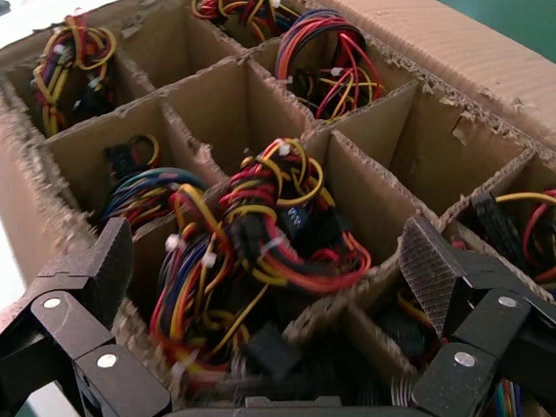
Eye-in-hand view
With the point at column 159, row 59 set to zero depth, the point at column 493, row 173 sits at -8.3 cm.
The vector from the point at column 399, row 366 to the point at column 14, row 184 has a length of 24.8 cm.
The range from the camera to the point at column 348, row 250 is 24.0 cm.
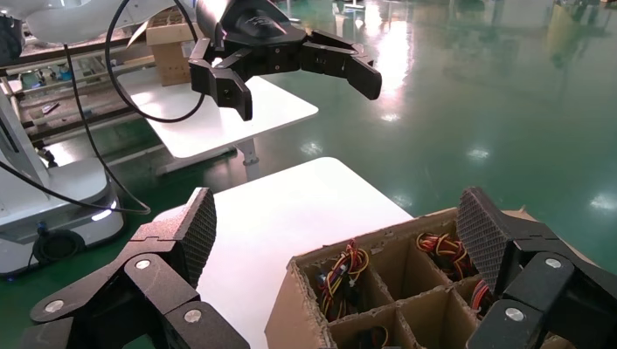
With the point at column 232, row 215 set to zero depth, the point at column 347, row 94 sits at 212.2 cm.
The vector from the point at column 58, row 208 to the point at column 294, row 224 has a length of 119.8 cm.
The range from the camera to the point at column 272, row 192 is 103.6 cm.
